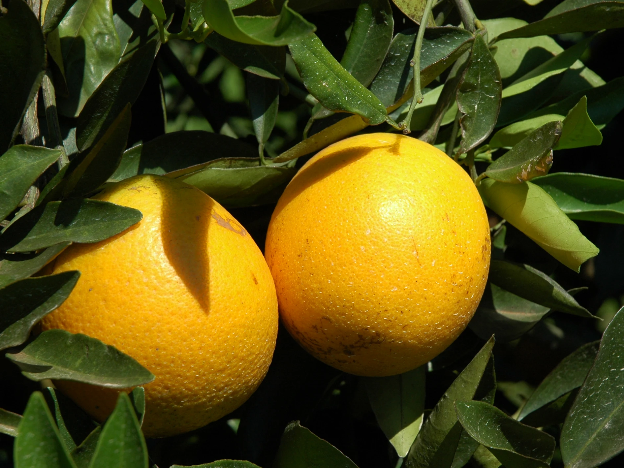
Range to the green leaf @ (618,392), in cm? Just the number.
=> 30.9
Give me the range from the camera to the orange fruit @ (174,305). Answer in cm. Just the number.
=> 26.8
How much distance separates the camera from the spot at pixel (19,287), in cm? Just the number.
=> 25.6
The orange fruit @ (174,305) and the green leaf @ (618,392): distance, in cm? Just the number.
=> 15.6
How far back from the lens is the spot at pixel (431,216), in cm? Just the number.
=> 28.4
